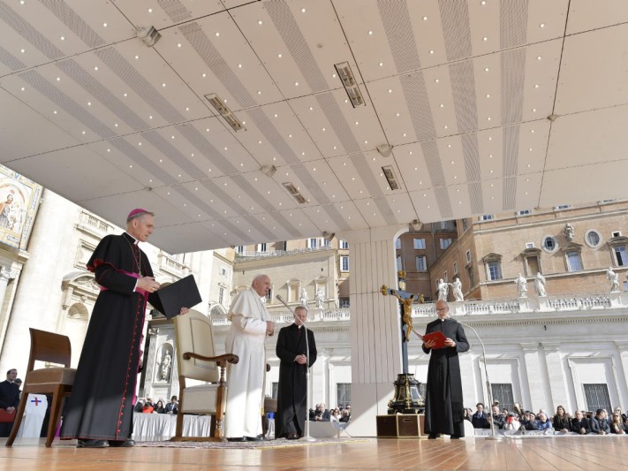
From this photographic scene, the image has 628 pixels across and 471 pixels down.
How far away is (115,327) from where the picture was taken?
3511 millimetres

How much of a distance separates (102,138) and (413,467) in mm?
5684

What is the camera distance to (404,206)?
740 centimetres

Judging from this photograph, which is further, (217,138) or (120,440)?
(217,138)

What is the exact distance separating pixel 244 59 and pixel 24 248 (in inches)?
636

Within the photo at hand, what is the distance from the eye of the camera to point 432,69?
4.52 meters

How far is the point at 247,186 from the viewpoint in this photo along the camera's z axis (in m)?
6.89

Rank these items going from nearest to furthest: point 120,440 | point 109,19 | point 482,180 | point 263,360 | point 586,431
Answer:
point 120,440
point 109,19
point 263,360
point 482,180
point 586,431

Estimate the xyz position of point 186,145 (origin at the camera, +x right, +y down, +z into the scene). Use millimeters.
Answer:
(-1628, -1155, 5897)

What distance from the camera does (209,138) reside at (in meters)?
5.74

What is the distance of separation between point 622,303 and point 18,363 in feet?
76.7

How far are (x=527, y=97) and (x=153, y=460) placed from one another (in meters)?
4.87

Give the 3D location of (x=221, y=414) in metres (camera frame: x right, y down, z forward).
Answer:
(-0.90, 1.74, 4.46)

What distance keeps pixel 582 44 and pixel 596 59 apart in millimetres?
286

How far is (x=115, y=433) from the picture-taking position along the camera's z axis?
319 cm

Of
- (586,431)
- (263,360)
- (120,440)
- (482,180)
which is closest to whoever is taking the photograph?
(120,440)

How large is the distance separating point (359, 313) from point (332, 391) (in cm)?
1463

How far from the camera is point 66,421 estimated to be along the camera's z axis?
3.15 metres

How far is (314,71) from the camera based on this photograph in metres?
4.60

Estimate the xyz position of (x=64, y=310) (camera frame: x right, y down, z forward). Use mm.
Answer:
(-9696, 2913, 17977)

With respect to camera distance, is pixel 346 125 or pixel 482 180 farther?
pixel 482 180

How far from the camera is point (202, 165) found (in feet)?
20.8
